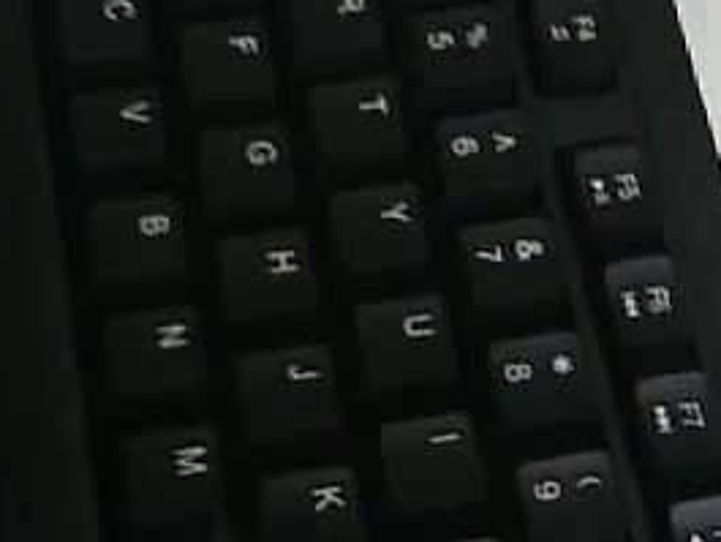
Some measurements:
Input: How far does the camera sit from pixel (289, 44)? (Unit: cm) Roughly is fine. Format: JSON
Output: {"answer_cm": 22}
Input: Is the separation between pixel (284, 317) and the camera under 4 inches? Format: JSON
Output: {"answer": false}
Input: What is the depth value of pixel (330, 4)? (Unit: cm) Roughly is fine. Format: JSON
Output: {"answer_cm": 22}
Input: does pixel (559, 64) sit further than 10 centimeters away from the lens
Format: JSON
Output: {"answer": true}
